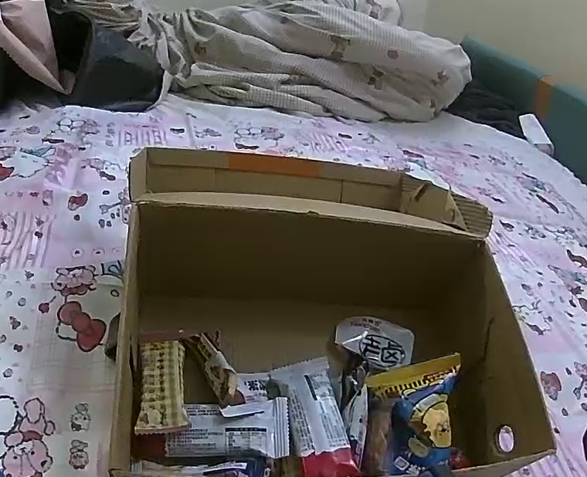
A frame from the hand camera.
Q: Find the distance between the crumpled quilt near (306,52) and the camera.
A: 105.6 cm
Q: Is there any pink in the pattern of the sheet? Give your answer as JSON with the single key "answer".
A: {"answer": "yes"}
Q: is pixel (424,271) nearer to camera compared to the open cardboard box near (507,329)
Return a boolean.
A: false
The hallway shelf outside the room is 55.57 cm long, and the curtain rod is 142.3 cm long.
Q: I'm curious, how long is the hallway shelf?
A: The hallway shelf is 55.57 cm long.
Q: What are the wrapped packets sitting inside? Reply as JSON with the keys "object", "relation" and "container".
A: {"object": "wrapped packets", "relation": "in", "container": "open cardboard box"}
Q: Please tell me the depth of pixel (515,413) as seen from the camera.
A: 31.1 cm
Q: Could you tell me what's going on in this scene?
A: An open cardboard box holding several wrapped snack-like packets sits on a bed with a pink and white cartoon-print sheet. Behind it lies a bunched-up, pale patterned quilt, with some dark material at the upper left.
